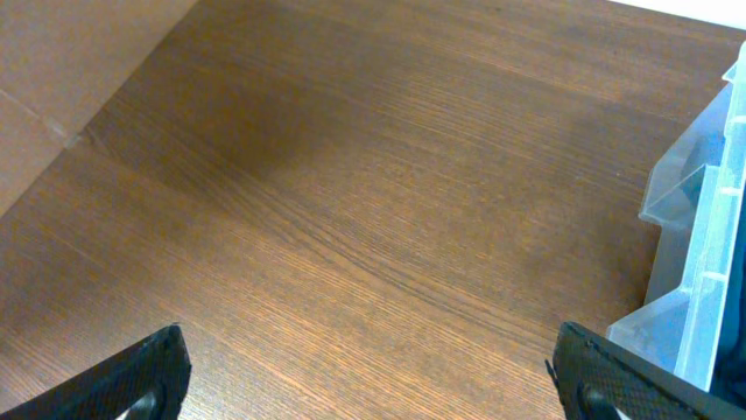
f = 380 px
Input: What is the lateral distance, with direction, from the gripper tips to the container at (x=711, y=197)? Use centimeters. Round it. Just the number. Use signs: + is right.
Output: 19
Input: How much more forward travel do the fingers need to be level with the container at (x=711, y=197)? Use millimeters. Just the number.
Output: 120
